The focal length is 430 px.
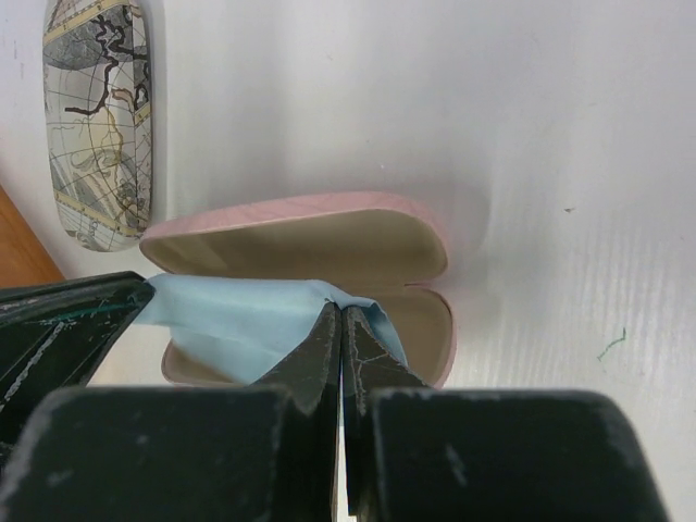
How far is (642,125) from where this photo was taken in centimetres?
15.8

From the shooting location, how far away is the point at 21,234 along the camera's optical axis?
33.3cm

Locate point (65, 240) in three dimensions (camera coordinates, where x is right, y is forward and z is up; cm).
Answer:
(-21.8, 32.5, 1.7)

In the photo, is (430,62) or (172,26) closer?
(430,62)

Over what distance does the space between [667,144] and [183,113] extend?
244mm

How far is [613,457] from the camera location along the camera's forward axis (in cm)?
3.1

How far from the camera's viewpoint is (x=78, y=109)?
241mm

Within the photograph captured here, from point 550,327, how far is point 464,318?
37mm

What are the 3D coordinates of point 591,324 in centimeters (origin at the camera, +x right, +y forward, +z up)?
(10.2, 17.6, -2.6)

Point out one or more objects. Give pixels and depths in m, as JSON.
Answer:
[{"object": "map-printed case", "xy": [98, 119], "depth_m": 0.240}, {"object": "open pink case", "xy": [326, 246], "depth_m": 0.189}, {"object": "blue cloth", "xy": [233, 315], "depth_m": 0.181}]

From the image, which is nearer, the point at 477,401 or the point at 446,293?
the point at 477,401

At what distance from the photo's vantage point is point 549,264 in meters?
0.180

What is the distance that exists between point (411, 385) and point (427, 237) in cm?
9.4

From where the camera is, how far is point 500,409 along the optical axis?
0.034 meters

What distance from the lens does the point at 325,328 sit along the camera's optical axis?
0.115 metres

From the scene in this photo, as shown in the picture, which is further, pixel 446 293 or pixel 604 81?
pixel 446 293

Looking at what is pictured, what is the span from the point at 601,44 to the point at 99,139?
254 millimetres

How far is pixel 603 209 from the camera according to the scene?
168 millimetres
